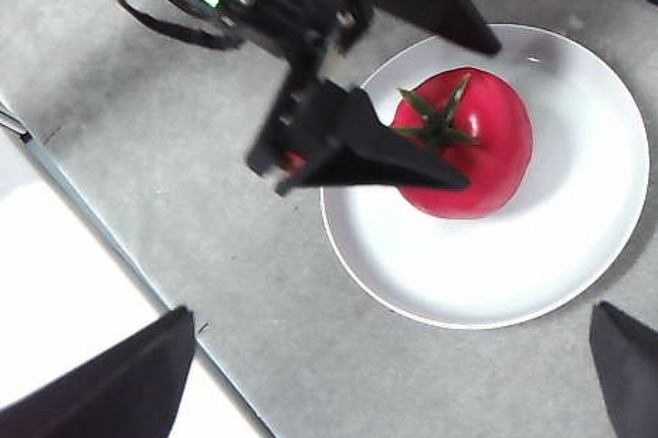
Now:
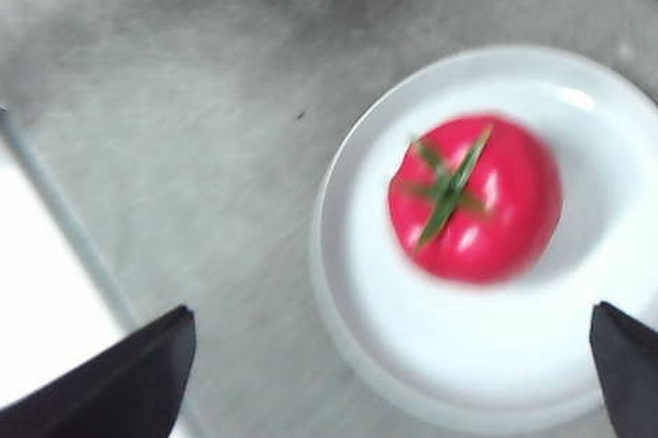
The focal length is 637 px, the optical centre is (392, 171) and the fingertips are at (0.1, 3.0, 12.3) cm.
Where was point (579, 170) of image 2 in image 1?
[544, 124]
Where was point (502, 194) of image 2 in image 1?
[483, 124]
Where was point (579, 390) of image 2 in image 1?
[557, 298]
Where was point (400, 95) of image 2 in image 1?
[387, 72]
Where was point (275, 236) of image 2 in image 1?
[284, 207]
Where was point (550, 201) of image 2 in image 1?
[523, 136]
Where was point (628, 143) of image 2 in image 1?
[583, 96]
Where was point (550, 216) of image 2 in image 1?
[523, 150]
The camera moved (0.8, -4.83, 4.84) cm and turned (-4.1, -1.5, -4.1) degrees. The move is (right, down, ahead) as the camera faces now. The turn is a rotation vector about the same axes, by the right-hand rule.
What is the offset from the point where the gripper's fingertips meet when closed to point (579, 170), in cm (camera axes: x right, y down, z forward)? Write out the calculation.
Same point in image 1: (544, 124)
Lens distortion: small
Corrected for the turn = (544, 124) rotated by (4.1, 1.5, 4.1) degrees = (568, 89)
Shift in y = 89 − 170 = -81 px
Pixels from centre = 89 − 171 = -82 px
Depth = (focal length × move down − pixels from centre × move ahead) / shift = (637 × (-4.83) − (-82) × 4.84) / (-81) = (-3076.71 − (-396.88)) / (-81) = -2679.83 / (-81) = 33.1 cm
Right of the camera = (x − centre x) × depth / focal length = (579 − 392) × 33.1 / 637 = 9.7 cm
Down from the camera = (y − centre y) × depth / focal length = (170 − 171) × 33.1 / 637 = -0.1 cm
From the fingertips = (right, down, depth) − fingertips = (9.7, -0.1, 33.1) − (0.1, 3.0, 12.3) = (9.6, -3.1, 20.8) cm
Would closing now pinch that exact spot? no
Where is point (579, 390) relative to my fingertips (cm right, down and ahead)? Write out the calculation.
Same point in image 1: (557, 298)
Lens distortion: small
Corrected for the turn = (557, 298) rotated by (4.1, 1.5, 4.1) degrees = (565, 264)
Shift in y = 264 − 390 = -126 px
Pixels from centre = 264 − 171 = 93 px
Depth = (focal length × move down − pixels from centre × move ahead) / shift = (637 × (-4.83) − 93 × 4.84) / (-126) = (-3076.71 − 450.12) / (-126) = -3526.83 / (-126) = 28.0 cm
Right of the camera = (x − centre x) × depth / focal length = (579 − 392) × 28.0 / 637 = 8.2 cm
Down from the camera = (y − centre y) × depth / focal length = (390 − 171) × 28.0 / 637 = 9.6 cm
From the fingertips = (right, down, depth) − fingertips = (8.2, 9.6, 28.0) − (0.1, 3.0, 12.3) = (8.1, 6.6, 15.7) cm
Would closing now pinch that exact spot? no
